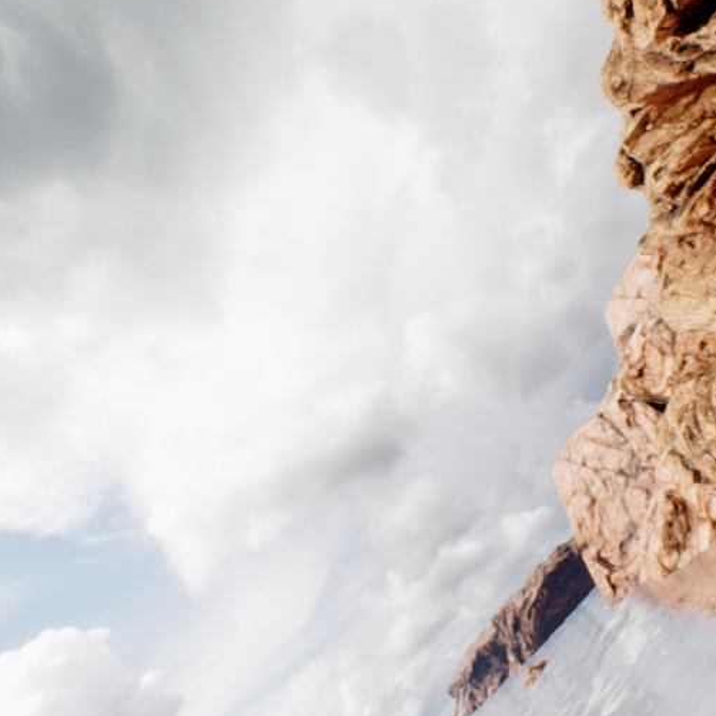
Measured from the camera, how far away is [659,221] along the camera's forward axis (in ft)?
158

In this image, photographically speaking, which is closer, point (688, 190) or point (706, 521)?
point (688, 190)

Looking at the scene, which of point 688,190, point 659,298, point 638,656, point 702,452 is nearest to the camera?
point 688,190

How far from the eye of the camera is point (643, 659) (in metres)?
43.7

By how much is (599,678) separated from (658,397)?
42564 mm

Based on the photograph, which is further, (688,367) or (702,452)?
(688,367)

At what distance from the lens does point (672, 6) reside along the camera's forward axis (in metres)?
24.1

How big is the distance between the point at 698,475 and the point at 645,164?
37261 millimetres

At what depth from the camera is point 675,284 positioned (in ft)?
172

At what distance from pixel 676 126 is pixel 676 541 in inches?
2210

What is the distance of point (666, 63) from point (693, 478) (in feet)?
152

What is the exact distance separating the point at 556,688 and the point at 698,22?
84.4m

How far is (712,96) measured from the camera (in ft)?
112

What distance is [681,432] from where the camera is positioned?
53.5m

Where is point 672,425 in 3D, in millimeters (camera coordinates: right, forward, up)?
(40269, 55210, -8942)

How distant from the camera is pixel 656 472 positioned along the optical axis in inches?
2725

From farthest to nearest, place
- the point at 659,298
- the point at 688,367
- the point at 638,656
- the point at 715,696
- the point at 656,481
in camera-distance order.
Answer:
the point at 656,481, the point at 688,367, the point at 659,298, the point at 638,656, the point at 715,696

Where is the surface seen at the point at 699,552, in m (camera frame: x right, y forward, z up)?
(47.12, 57.91, -27.02)

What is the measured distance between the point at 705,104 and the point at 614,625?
72.3 m

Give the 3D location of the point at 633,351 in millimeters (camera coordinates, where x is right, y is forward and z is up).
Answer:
(46131, 73356, 598)

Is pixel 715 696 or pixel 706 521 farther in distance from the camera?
pixel 706 521

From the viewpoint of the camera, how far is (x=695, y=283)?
50174mm

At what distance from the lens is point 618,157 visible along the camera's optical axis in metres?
44.5
